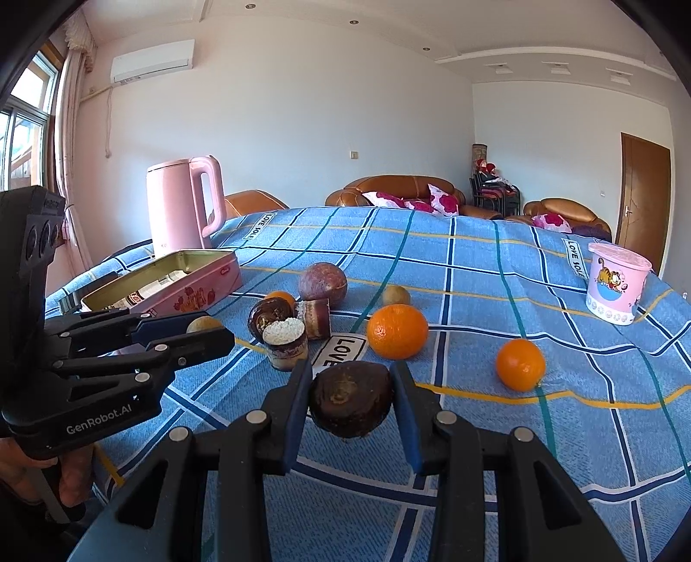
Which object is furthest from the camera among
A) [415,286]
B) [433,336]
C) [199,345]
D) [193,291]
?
[415,286]

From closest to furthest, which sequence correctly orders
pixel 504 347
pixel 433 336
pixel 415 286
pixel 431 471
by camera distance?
pixel 431 471 < pixel 504 347 < pixel 433 336 < pixel 415 286

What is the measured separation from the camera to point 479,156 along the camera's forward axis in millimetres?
3640

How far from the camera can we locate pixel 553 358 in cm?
16.9

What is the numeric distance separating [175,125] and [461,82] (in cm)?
428.8

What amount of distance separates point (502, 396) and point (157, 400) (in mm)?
198

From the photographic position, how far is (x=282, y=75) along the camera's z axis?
1.884 meters

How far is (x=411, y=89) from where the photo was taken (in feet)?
8.825

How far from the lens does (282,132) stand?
2.160m

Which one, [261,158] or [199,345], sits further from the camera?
[261,158]

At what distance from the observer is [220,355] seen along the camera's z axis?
14.1cm

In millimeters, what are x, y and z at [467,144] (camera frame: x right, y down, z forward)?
(1985, -2555, 3569)

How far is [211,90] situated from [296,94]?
0.856 meters

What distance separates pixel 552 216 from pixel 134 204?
14.726ft

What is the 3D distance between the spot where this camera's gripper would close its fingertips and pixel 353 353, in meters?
0.077

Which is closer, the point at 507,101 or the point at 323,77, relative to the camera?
the point at 323,77

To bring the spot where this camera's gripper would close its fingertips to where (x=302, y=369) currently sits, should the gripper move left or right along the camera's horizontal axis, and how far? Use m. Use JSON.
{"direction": "left", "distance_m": 0.020}

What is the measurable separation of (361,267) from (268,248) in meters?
0.198

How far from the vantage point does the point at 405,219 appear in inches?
18.08

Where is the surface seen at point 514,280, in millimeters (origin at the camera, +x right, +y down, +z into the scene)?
(224, -23, 309)

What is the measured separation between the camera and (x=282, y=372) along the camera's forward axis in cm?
19.0

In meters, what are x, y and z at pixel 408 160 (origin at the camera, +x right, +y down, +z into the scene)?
(0.786, -1.790, 3.074)

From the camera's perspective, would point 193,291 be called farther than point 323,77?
No

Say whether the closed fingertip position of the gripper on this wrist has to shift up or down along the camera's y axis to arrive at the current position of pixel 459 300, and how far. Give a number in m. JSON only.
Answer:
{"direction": "up", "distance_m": 0.034}

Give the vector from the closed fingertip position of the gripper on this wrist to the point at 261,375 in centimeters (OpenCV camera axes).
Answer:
(-6.5, 2.1, 5.4)

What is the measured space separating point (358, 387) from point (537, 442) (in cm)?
7.1

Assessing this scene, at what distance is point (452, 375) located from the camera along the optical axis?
0.574ft
